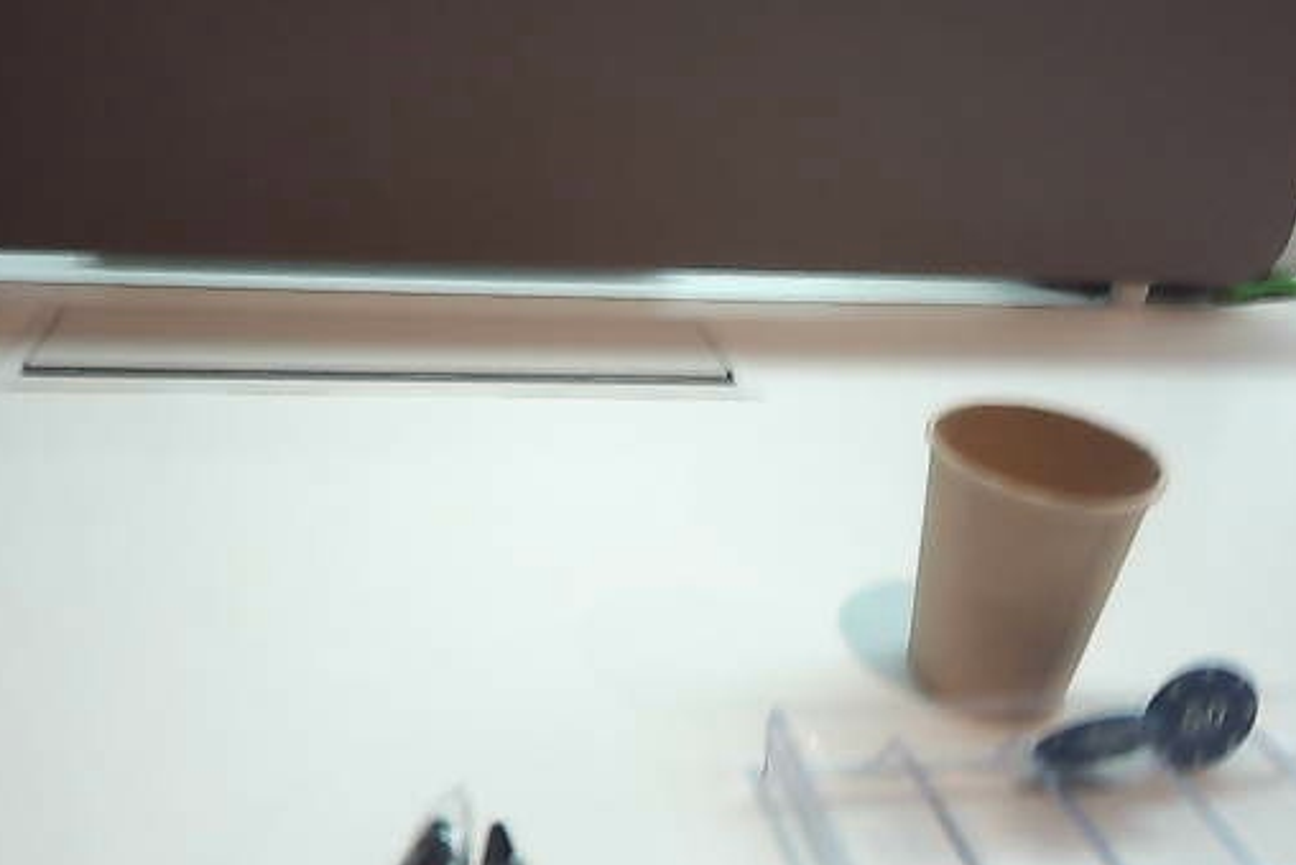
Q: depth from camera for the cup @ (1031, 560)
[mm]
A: approximately 356 mm
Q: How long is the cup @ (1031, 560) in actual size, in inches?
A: approximately 4.3 in
